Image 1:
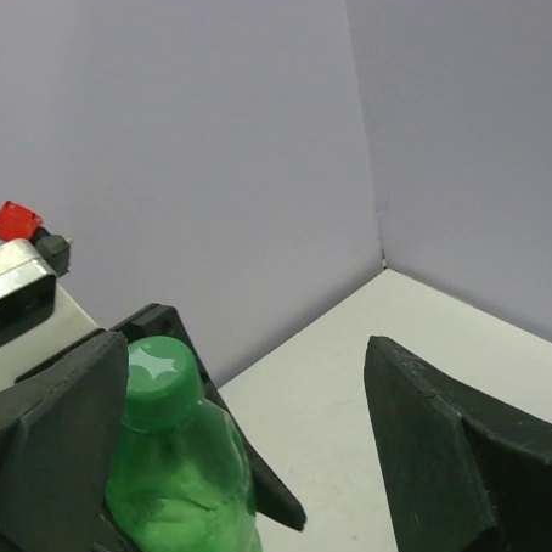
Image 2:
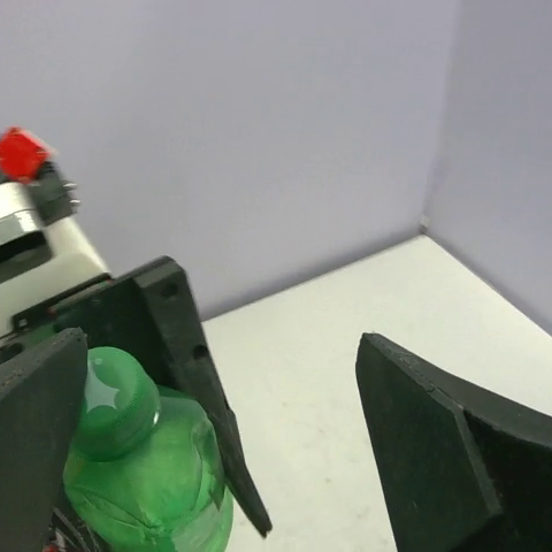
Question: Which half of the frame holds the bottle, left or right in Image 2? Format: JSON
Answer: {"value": "left"}

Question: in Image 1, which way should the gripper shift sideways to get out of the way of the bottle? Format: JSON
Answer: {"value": "right"}

